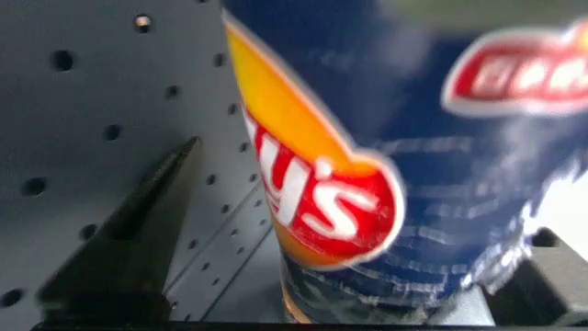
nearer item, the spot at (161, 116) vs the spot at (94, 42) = The spot at (94, 42).
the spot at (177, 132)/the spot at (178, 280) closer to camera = The spot at (177, 132).
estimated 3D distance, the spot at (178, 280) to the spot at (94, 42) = 10.9 cm.
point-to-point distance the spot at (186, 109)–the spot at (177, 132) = 0.9 cm.
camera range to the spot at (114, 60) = 7.8 cm.
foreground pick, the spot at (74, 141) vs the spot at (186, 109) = The spot at (74, 141).
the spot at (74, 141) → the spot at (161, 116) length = 2.6 cm.
